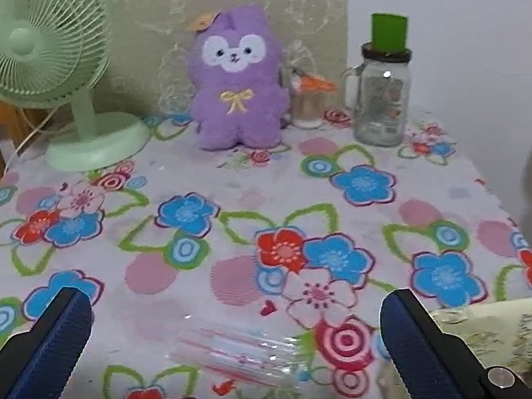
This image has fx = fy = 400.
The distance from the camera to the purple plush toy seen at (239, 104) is 21.3 inches.
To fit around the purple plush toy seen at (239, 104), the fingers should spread 4.8 inches.
